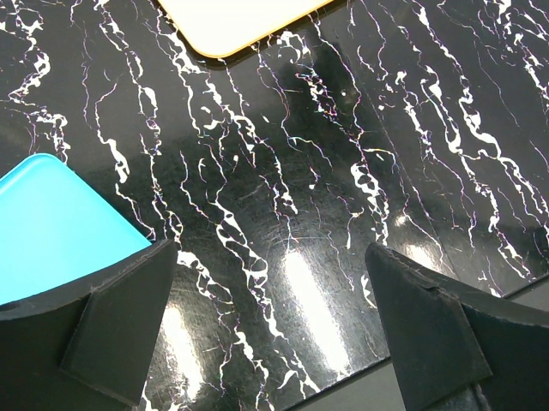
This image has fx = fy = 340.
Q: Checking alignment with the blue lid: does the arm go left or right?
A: left
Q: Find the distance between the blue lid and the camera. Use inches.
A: 13.1
